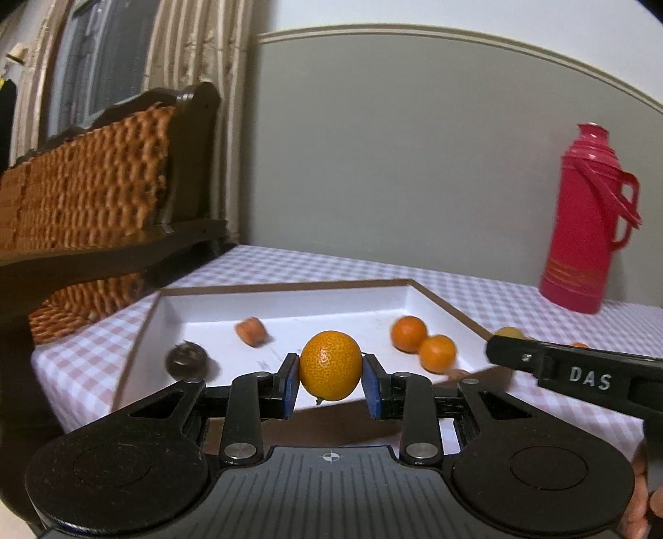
distance camera the mandarin at <330, 365>
Answer in metres.
Answer: 0.140
Is point <408, 212> or is the orange-red stub at <251, 331> the farther one from the camera?
Answer: point <408, 212>
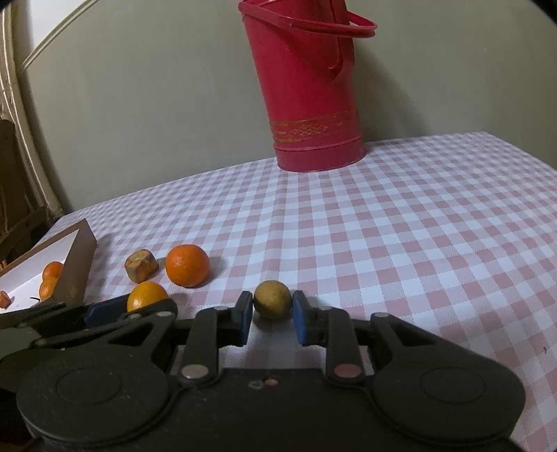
distance camera the small brownish fruit at <272, 299>
Answer in metres.
Answer: 0.137
Is point <193, 284> or is point <242, 249> the farther one from the camera?
Answer: point <242, 249>
